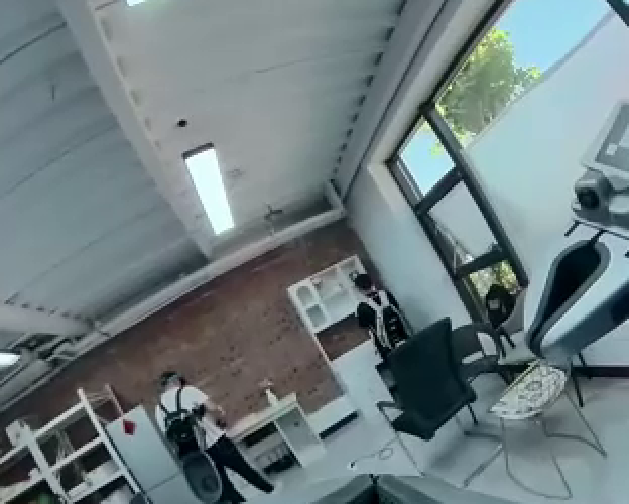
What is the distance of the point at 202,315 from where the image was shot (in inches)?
144.87

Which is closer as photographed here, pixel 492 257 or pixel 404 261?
pixel 492 257

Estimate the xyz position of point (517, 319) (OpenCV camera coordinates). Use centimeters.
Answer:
(148.8, 44.2, 190.1)

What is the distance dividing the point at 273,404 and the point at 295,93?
317.4cm

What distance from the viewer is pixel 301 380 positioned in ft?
11.672

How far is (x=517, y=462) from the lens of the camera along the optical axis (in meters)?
1.189

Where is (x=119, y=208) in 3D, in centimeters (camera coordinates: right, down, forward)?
(-153.2, -39.5, 232.9)

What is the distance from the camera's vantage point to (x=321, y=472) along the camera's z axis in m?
2.402

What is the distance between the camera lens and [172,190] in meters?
2.279

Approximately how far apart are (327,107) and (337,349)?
2690mm

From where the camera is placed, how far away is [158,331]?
11.611ft

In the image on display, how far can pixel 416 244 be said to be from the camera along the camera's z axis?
3.232 metres

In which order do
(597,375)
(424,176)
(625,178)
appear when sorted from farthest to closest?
(424,176), (597,375), (625,178)

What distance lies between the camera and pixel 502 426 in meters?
1.564

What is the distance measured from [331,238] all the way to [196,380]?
2.510 m

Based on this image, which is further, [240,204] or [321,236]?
[321,236]

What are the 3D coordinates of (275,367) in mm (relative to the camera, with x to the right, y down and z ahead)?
(-515, 1401, 3571)

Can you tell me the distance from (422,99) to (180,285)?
3.110 meters

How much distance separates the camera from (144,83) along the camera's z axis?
62.65 inches

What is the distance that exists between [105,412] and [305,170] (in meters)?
3.710

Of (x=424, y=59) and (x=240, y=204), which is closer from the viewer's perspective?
(x=424, y=59)

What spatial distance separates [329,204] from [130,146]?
9.026 ft

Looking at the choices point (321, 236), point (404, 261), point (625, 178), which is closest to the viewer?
point (625, 178)
